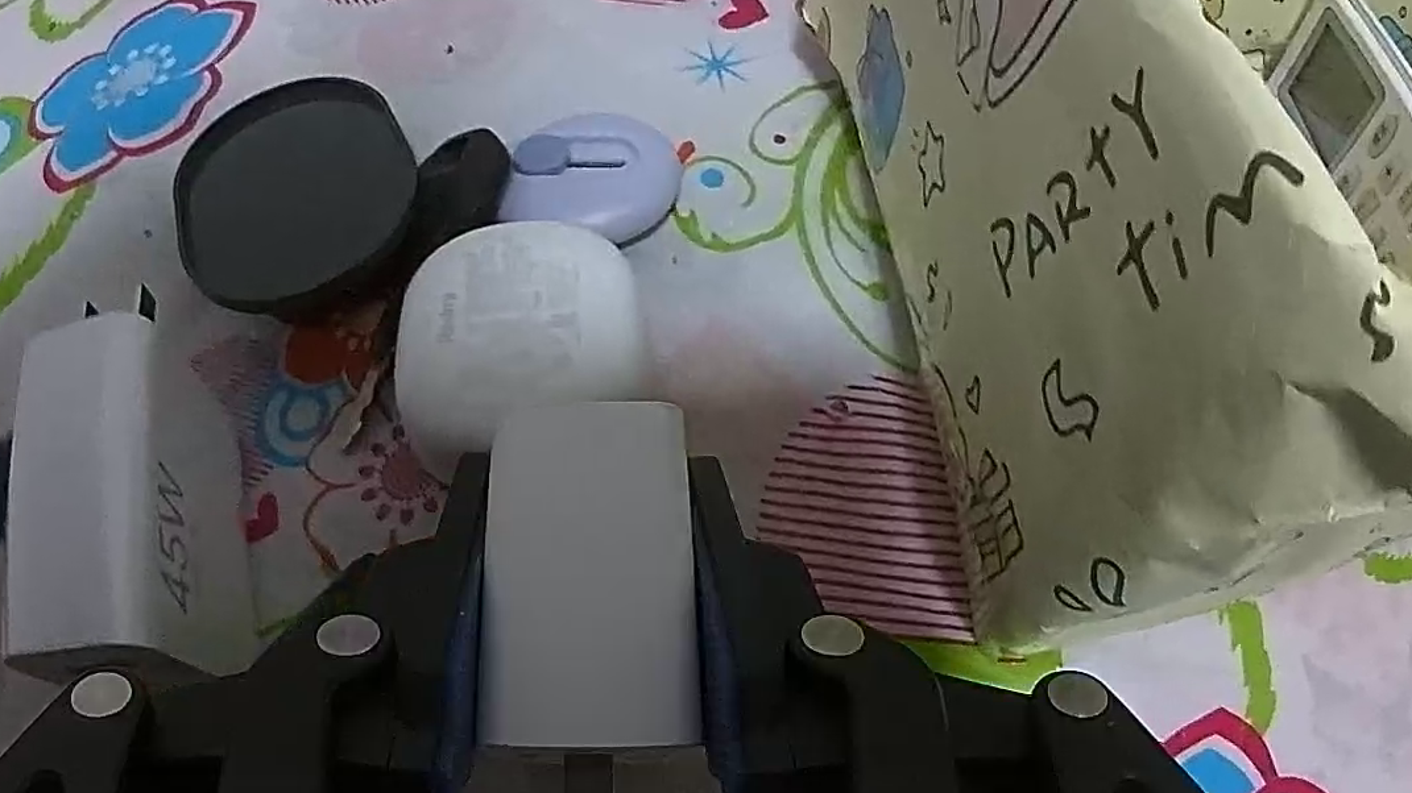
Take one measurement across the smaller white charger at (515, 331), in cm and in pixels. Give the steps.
Actual size ≈ 4.5 cm
Opposite edges: (395, 382), (635, 282)
Size in the image = √((635 − 395)² + (382 − 282)²) = 260 px
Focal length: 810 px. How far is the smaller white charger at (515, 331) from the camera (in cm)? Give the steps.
Distance from the camera = focal length × actual size ÷ size in the image = 810 × 4.5 ÷ 260 = 14.0 cm
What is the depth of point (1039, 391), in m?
0.087
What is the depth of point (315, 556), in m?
0.135
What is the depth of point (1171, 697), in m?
0.101
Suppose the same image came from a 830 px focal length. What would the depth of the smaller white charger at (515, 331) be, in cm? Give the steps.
Distance from the camera = focal length × actual size ÷ size in the image = 830 × 4.5 ÷ 260 = 14.4 cm
